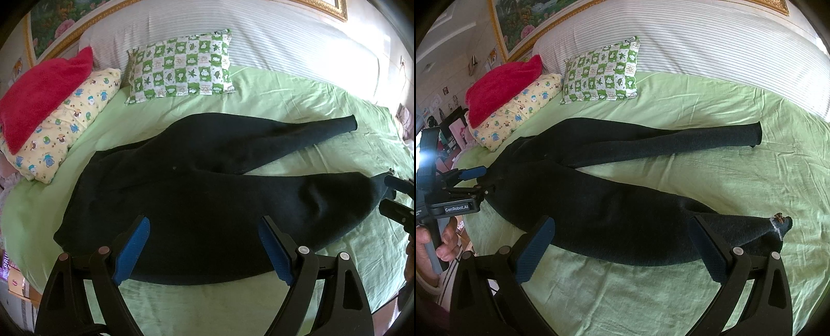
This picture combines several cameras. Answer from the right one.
Question: Give the depth of the dark pants located at (612, 204) relative to the camera. Round it.
Answer: Maybe 23 centimetres.

Question: Point (703, 134) is how far from the camera? Round it.
Answer: Estimated at 26 centimetres.

Question: The green bed sheet located at (700, 98) is less than 92 centimetres from camera, true?
Answer: Yes

Question: Please tell me the depth of the pillows located at (519, 108) as seen from the camera. Round it.
Answer: It's 56 centimetres away.

Question: Point (657, 202) is how far from the camera? Round it.
Answer: Looks like 19 centimetres.

Question: How far is the green bed sheet located at (700, 98) located from the dark pants located at (612, 204)? Round it.
Answer: ~38 centimetres

Question: How far away does point (685, 165) sit from the point where this was shot? Round it.
Answer: Approximately 25 centimetres.

Question: Quick one: point (590, 180) or point (687, 200), which is farther out from the camera?
Answer: Point (590, 180), it's more distant.

